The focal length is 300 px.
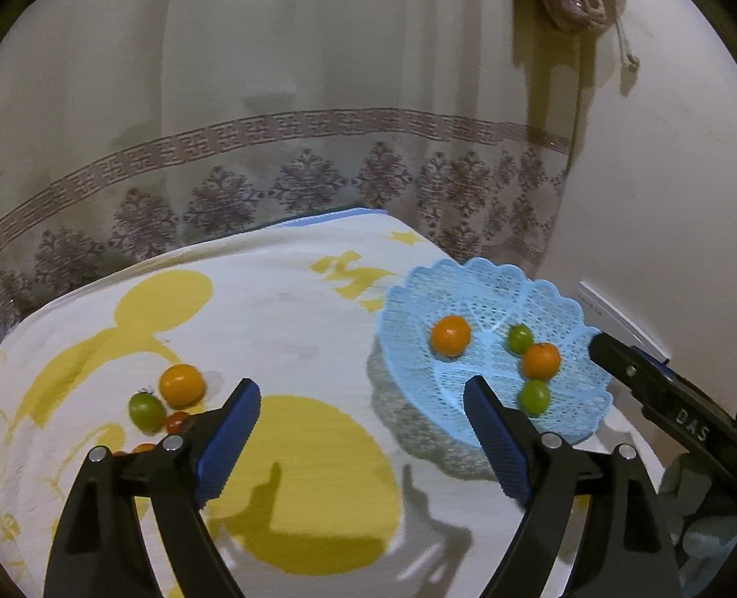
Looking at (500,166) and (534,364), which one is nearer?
(534,364)

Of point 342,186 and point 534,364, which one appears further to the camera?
point 342,186

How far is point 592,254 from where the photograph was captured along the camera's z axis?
74.0 centimetres

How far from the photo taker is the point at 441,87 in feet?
1.328

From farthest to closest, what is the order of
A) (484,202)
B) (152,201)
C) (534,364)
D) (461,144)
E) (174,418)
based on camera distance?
(484,202), (461,144), (152,201), (534,364), (174,418)

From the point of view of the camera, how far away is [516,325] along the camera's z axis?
0.267m

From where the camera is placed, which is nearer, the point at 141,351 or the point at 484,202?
the point at 141,351

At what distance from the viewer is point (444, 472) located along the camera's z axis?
0.603 ft

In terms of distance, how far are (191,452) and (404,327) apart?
21.0 cm

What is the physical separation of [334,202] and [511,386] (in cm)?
45.7

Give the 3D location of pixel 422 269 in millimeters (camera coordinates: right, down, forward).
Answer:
(52, -29, 283)

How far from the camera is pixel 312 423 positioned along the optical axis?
0.712ft

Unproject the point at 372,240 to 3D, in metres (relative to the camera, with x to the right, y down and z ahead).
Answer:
(0.006, -0.082, 0.413)

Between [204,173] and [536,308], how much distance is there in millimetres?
500

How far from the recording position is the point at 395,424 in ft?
0.712

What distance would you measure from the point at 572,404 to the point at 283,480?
0.240 m

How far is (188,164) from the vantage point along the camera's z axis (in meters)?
0.366

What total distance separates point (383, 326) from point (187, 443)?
17.2cm

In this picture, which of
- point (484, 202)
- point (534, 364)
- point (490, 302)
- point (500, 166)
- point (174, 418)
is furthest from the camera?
point (500, 166)

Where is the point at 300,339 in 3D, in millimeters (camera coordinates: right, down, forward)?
(-66, 39, 281)

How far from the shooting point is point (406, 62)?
41.8cm

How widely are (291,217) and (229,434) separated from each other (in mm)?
503

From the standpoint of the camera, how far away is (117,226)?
0.349 m
